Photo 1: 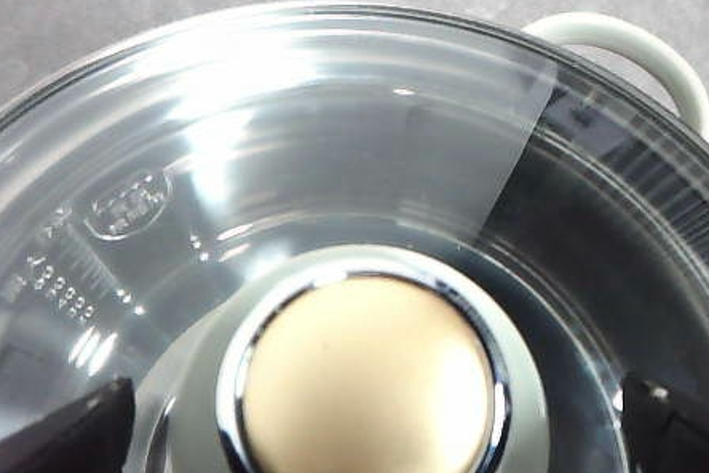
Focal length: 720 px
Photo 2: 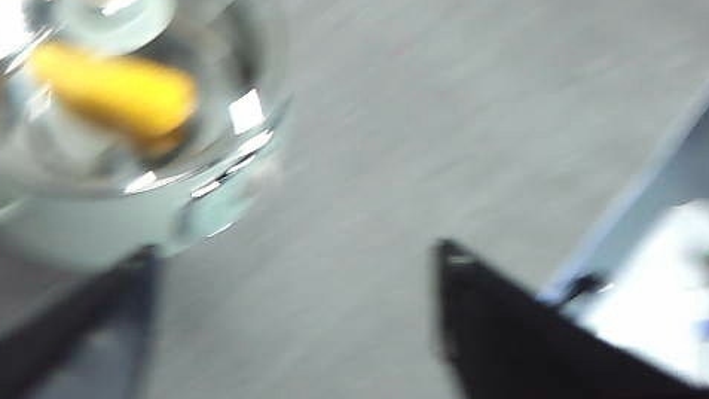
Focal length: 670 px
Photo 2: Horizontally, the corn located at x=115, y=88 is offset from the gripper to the left.
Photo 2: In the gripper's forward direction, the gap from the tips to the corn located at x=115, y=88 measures 14.0 in.
